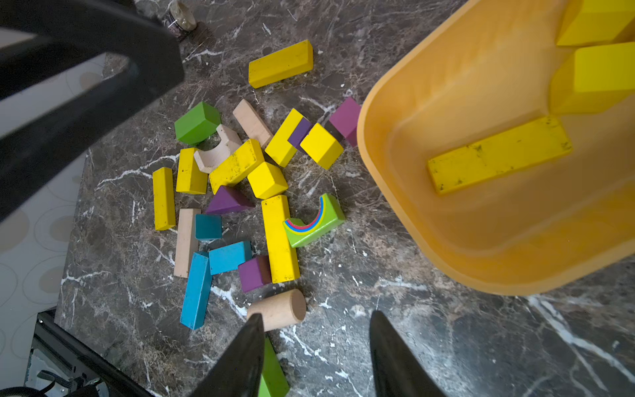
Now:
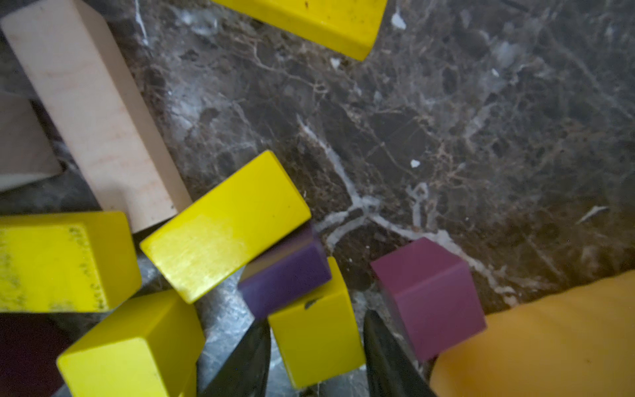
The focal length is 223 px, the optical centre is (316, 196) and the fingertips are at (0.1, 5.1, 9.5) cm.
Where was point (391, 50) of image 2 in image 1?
[321, 60]
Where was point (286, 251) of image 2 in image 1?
[300, 128]
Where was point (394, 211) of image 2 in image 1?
[341, 105]
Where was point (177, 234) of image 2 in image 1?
[272, 143]
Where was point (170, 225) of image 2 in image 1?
[270, 140]
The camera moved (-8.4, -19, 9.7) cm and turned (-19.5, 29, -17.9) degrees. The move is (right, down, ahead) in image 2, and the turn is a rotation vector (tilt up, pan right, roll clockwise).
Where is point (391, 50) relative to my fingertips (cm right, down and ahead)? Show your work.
Match in image 1: (321, 60)
Lens distortion: small, but non-square pixels can throw off triangulation
Estimated depth ≈ 9.6 cm
Right of the camera ≈ 3.3 cm
Down from the camera ≈ -5.9 cm
Offset = (right, down, depth) - fingertips = (3.3, -5.9, 9.6) - (0.1, 5.1, 9.5) = (3.2, -11.0, 0.1) cm
Between the fingers? no
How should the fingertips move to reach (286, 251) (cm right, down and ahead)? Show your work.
Match in image 1: (300, 128)
Lens distortion: small
Corrected for the turn = (300, 128) rotated by (19.5, -29, 17.9) degrees = (202, -17)
Disparity in y = -17 - 251 = -268 px
Pixels from centre = -17 - 196 = -213 px
Depth = (focal length · move down - pixels from centre · move ahead) / disparity = (223 · (-19) - (-213) · 9.7) / (-268) = (-4237 - (-2066.1)) / (-268) = -2170.9 / (-268) = 8.1 cm
Right of the camera = (x - centre x) · depth / focal length = (286 - 316) · 8.1 / 223 = -1.1 cm
Down from the camera = (y - centre y) · depth / focal length = (251 - 196) · 8.1 / 223 = 2.0 cm
Offset = (right, down, depth) - fingertips = (-1.1, 2.0, 8.1) - (0.1, 5.1, 9.5) = (-1.2, -3.1, -1.4) cm
Between the fingers? no
